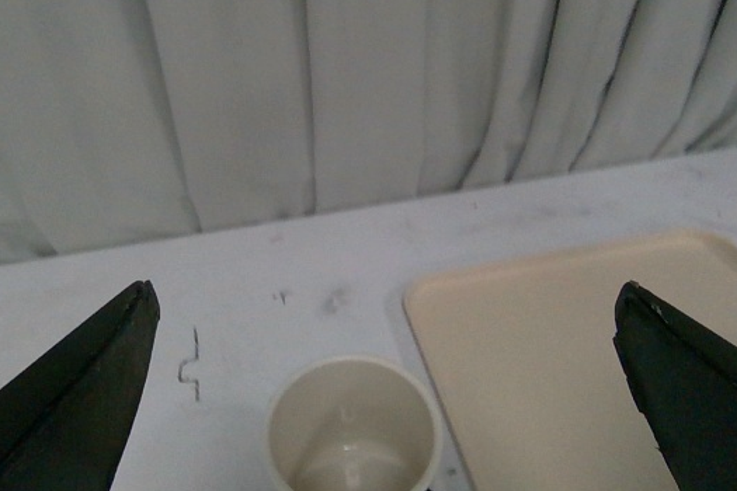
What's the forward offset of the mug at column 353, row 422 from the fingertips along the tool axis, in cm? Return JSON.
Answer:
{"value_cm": 14.7}
